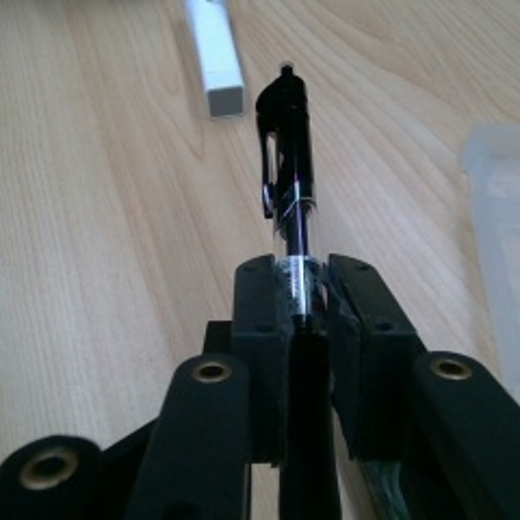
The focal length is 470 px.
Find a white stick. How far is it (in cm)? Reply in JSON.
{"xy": [217, 57], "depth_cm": 23.4}
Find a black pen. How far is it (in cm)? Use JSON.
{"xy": [287, 152], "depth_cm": 12.5}
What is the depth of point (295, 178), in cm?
11.6
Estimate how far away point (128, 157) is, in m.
0.23
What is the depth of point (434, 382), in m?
0.06
